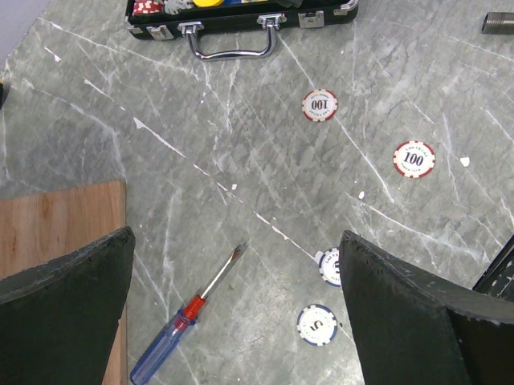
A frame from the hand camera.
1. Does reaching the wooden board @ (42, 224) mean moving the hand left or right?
left
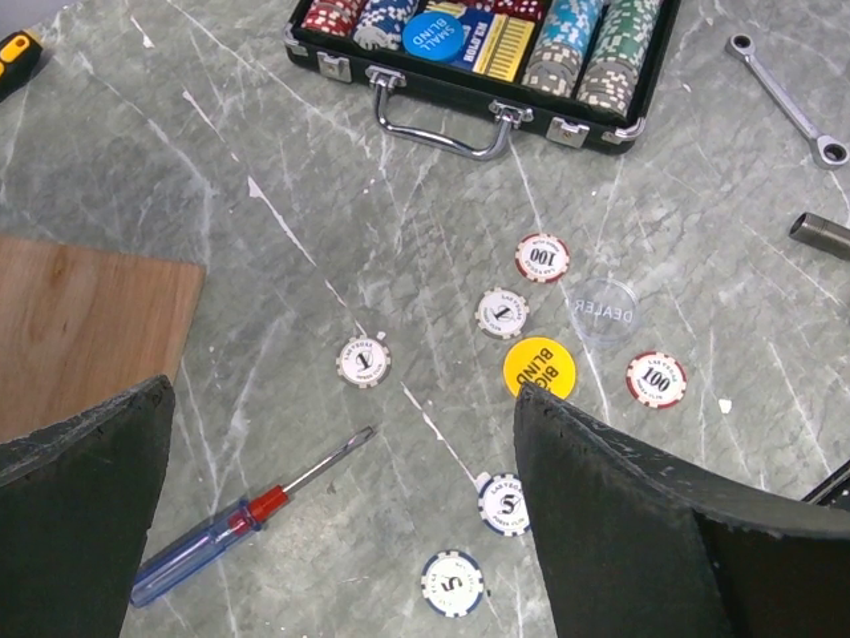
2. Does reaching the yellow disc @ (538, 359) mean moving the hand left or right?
right
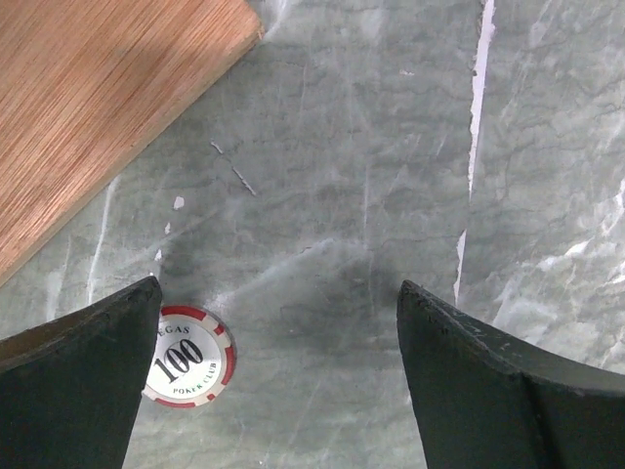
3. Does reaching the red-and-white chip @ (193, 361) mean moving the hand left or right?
left
